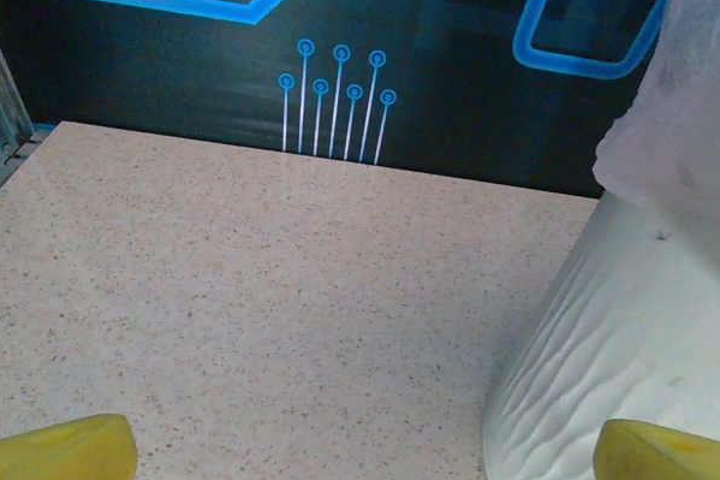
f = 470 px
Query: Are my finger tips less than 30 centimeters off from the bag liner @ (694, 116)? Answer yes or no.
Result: yes
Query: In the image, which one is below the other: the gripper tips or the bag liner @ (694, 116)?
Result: the gripper tips
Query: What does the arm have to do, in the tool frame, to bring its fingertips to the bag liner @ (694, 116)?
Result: right by 9.9 centimeters, up by 5.1 centimeters and forward by 8.0 centimeters
